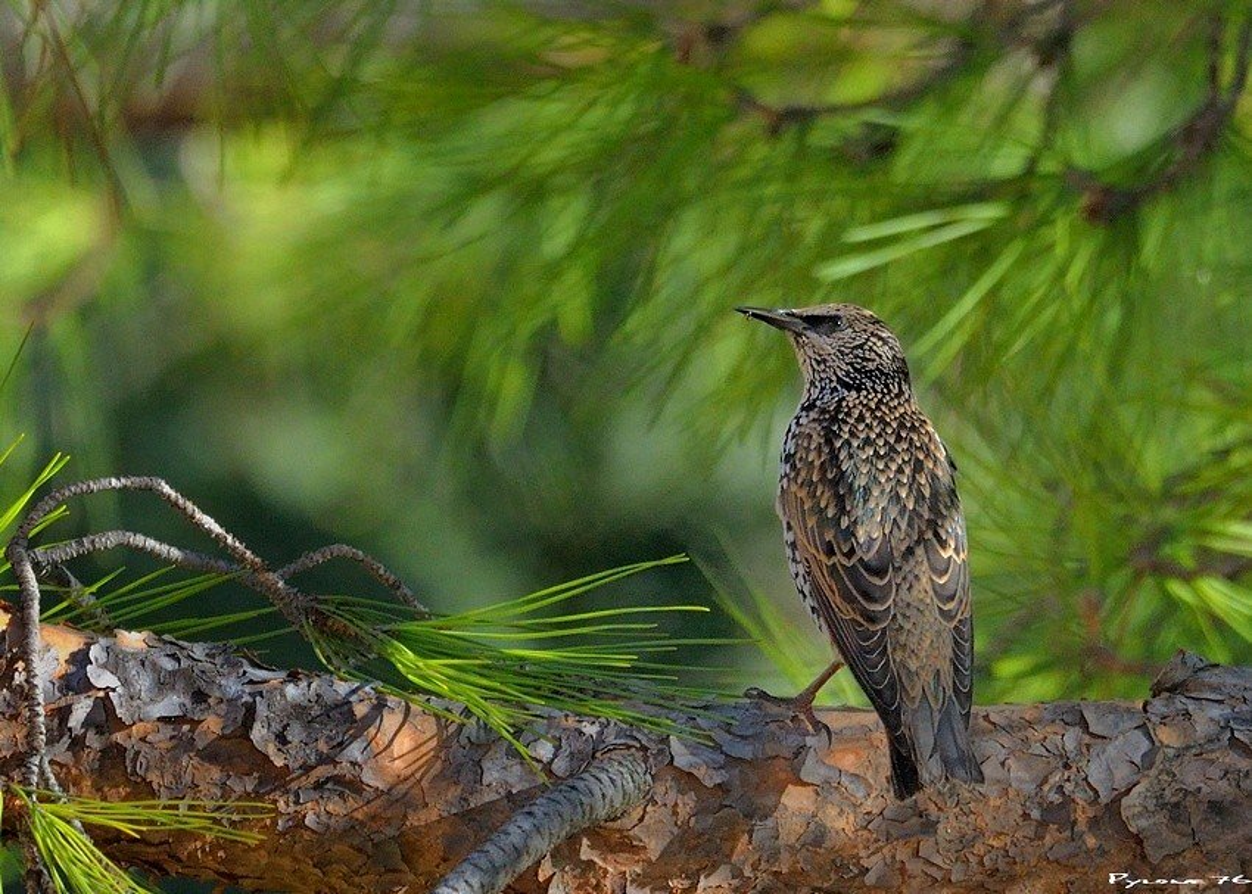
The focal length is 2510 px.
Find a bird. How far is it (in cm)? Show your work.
Pixel: (878, 538)
Opposite edges: (825, 308), (936, 781)
Apparent size = √((936 − 825)² + (781 − 308)²) = 486 px
Real size ≈ 17.5 cm
Depth = focal length × real size ÷ apparent size = 2510 × 17.5 ÷ 486 = 90.4 cm
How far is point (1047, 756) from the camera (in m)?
0.80
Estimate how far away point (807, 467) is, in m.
0.93
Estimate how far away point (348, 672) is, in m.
0.77
